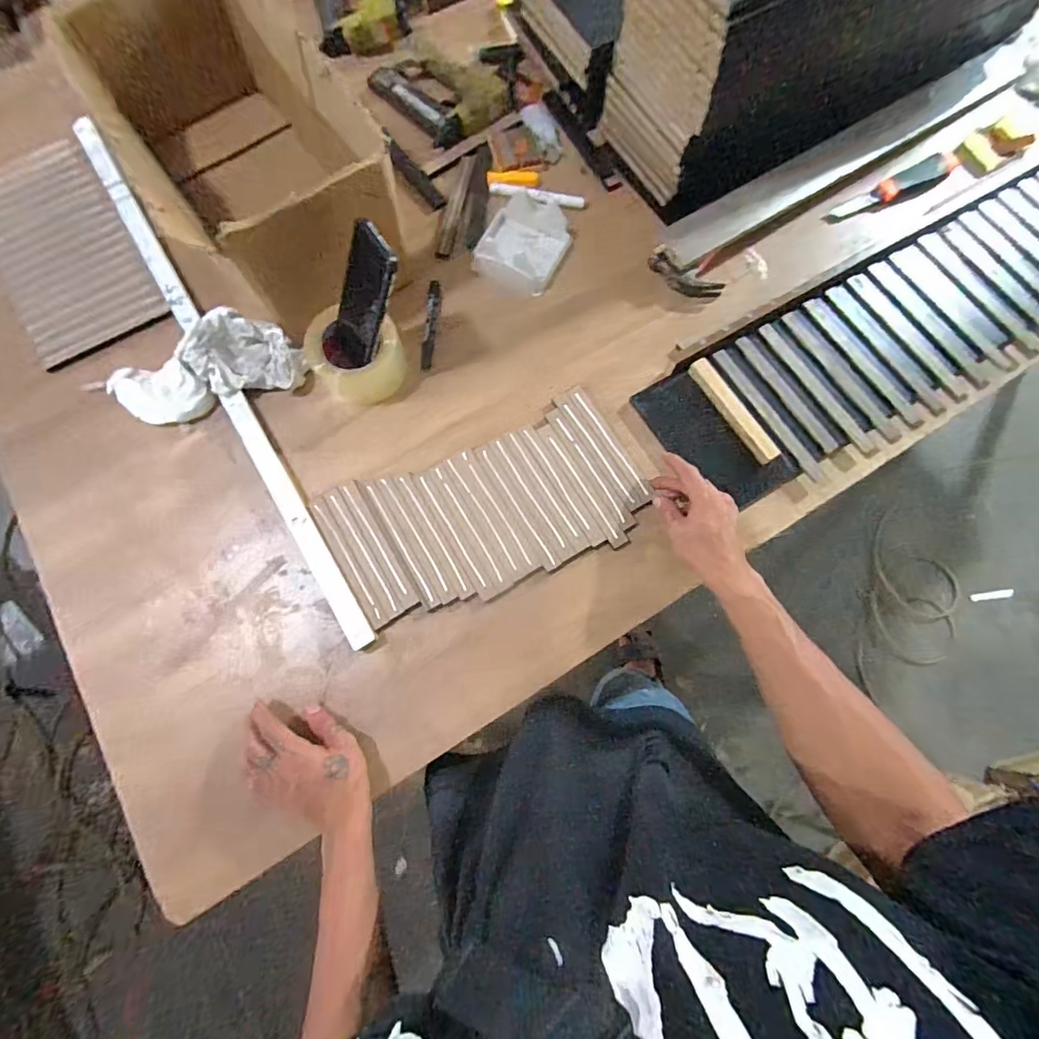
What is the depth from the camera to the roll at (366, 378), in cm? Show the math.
Edges: (303, 354), (405, 354)
True size across the line of sight ≈ 12.7 cm
Size in the image = 405 - 303 = 102 px
Focal length ≈ 500 px
Depth = focal length * true size / size in the image = 500 * 12.7 / 102 = 62.3 cm
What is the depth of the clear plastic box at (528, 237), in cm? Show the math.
Edges: (553, 203), (501, 288)
True size across the line of sight ≈ 13.5 cm
Size in the image = sqrt((553 - 501)^2 + (288 - 203)^2) = 100 px
Depth = focal length * true size / size in the image = 500 * 13.5 / 100 = 67.5 cm
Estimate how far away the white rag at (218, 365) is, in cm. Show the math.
Edges: (110, 396), (290, 339)
True size across the line of sight ≈ 23.2 cm
Size in the image = sqrt((290 - 110)^2 + (396 - 339)^2) = 189 px
Depth = focal length * true size / size in the image = 500 * 23.2 / 189 = 61.4 cm
